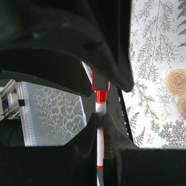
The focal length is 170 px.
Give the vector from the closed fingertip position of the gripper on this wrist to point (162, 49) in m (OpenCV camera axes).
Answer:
(0.108, -0.092, 0.124)

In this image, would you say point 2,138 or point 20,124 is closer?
point 20,124

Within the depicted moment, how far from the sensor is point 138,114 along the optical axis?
313 millimetres

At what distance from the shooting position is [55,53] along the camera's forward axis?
12.6 centimetres

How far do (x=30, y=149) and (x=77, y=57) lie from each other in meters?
0.06

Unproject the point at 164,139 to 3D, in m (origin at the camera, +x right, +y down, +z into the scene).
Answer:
(0.122, 0.080, 0.277)

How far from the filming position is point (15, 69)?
0.320 feet

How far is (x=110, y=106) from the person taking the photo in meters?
0.37

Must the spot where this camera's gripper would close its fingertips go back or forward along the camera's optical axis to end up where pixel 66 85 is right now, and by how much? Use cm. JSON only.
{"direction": "back", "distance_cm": 1.8}

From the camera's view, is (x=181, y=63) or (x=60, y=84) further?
(x=181, y=63)

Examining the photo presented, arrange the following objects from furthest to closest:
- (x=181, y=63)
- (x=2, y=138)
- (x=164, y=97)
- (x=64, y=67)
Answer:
(x=2, y=138)
(x=164, y=97)
(x=181, y=63)
(x=64, y=67)

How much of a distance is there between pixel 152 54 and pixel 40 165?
0.29 meters

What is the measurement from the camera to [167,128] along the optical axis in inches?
10.73

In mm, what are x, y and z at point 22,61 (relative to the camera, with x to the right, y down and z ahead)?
(-42, -19, 102)

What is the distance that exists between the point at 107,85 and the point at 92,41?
64 millimetres

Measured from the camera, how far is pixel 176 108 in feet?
0.85

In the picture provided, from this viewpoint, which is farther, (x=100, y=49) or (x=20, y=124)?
(x=20, y=124)

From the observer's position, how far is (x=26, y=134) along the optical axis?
73.0 cm

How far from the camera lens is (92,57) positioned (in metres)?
0.09

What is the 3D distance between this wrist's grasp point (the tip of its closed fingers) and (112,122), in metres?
0.04

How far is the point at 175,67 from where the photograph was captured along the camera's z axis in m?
0.26

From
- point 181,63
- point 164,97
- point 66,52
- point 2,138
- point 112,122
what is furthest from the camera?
point 2,138

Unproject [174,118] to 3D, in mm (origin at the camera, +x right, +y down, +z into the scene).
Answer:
(133, 41, 263)

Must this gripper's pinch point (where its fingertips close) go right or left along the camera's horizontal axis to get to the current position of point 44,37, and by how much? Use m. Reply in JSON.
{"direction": "left", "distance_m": 0.024}

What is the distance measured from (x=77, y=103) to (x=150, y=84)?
21.7 cm

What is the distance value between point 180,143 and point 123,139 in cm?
22.0
